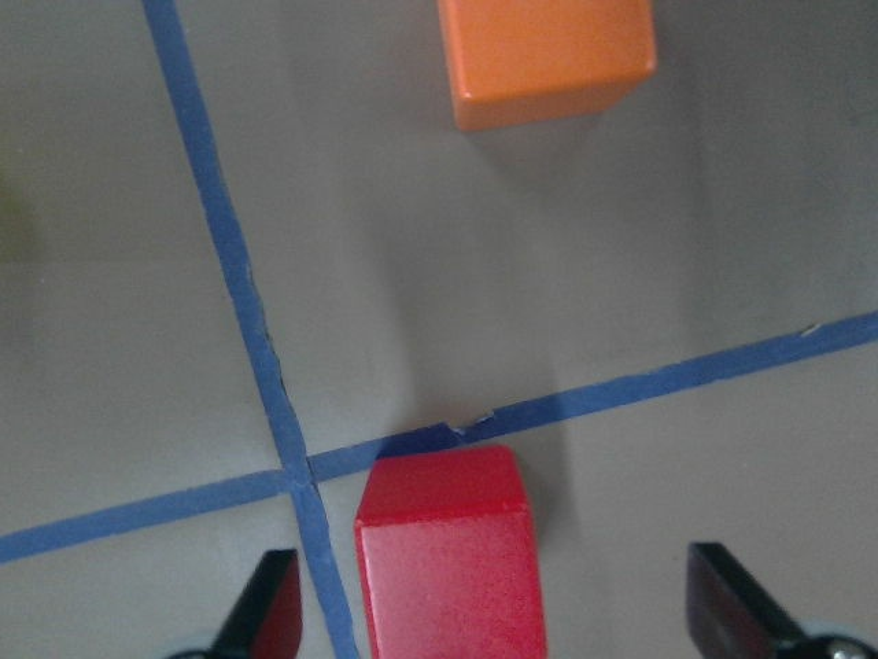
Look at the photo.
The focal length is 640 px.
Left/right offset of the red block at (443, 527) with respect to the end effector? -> It comes to 1.1 centimetres left.
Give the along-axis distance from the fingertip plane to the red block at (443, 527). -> Still 1.1 centimetres.
